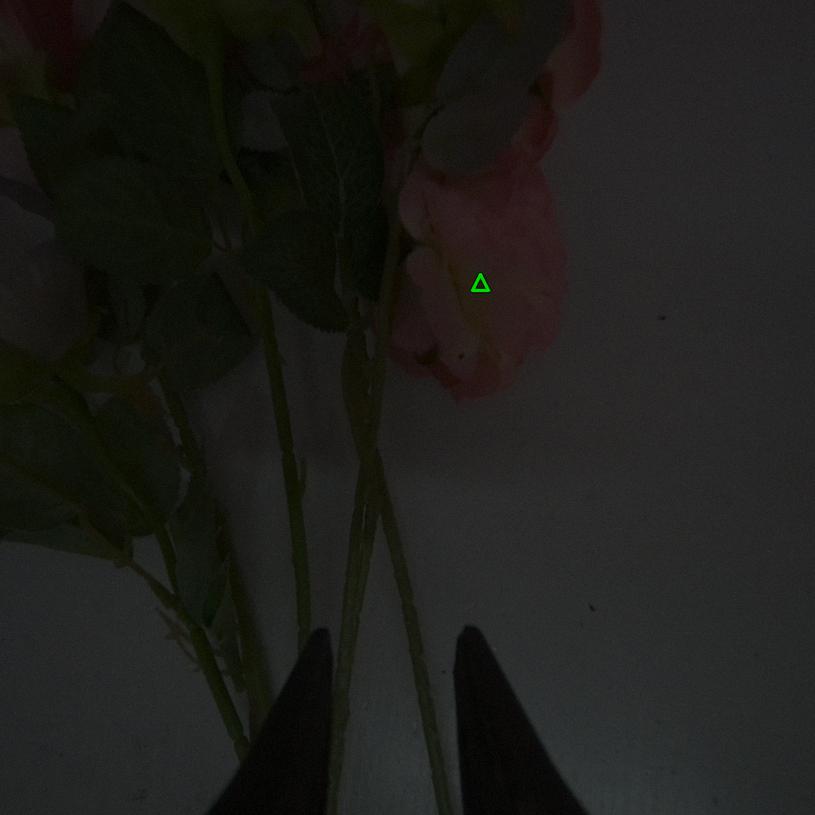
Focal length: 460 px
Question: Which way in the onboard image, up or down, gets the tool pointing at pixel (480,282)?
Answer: Up, as the camera sees it.

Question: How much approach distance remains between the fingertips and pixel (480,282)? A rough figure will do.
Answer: Close to 5 cm.

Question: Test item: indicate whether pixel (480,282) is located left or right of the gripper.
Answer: My answer: right.

